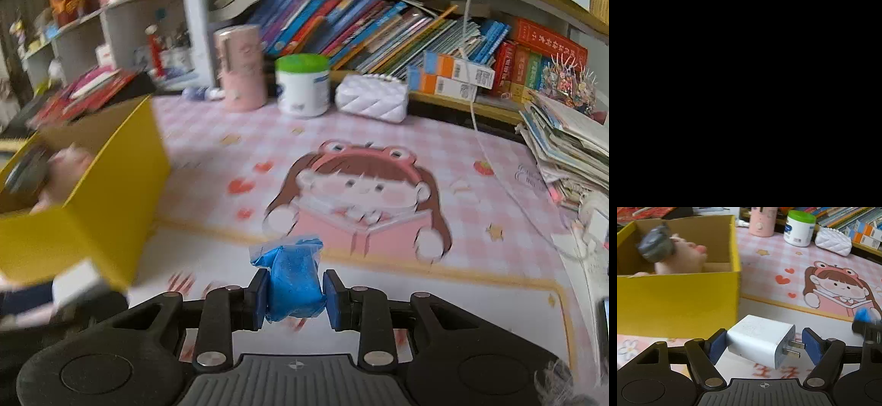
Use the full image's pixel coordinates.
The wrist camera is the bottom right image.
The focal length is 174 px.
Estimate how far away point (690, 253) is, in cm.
24.5
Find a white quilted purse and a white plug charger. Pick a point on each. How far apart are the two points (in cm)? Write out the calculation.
White quilted purse: at (833, 241), depth ≈ 51.8 cm
White plug charger: at (762, 339), depth ≈ 12.8 cm
Difference across the image ≈ 29.3 cm
Depth difference = 51.8 - 12.8 = 39.0 cm
Total distance = √(difference across the image² + depth difference²) = √(29.3² + 39.0²) = 48.8 cm
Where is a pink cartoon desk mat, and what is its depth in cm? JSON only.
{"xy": [835, 268], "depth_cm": 46.8}
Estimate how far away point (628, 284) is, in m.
0.151
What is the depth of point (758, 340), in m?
0.127
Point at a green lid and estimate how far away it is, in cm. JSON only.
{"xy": [801, 216], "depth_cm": 49.6}
